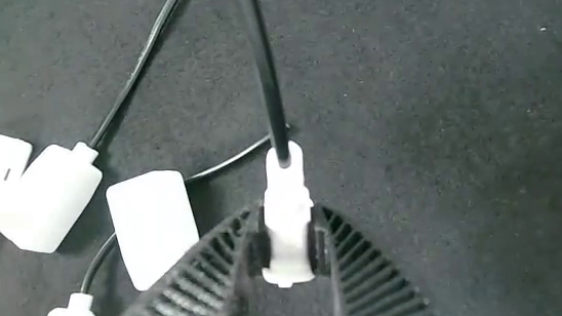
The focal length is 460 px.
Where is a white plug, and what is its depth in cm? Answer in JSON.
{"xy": [288, 203], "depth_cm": 12.4}
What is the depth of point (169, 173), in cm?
20.7
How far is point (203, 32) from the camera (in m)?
0.24
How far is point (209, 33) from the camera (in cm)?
23.8
